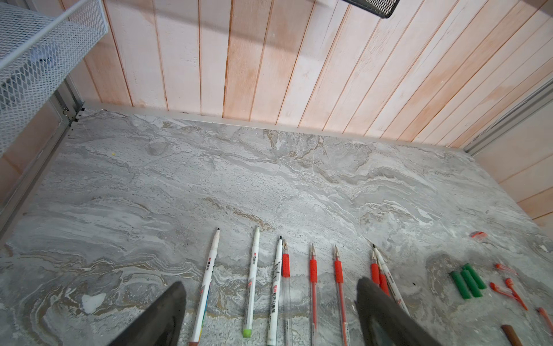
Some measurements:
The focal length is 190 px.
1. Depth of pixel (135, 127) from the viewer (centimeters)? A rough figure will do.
36 centimeters
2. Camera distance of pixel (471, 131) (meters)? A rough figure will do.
0.65 meters
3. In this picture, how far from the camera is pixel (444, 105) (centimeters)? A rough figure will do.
55 centimeters
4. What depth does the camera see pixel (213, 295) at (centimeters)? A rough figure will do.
24 centimeters
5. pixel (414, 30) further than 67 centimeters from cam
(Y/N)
N
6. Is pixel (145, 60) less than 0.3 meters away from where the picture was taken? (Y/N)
N
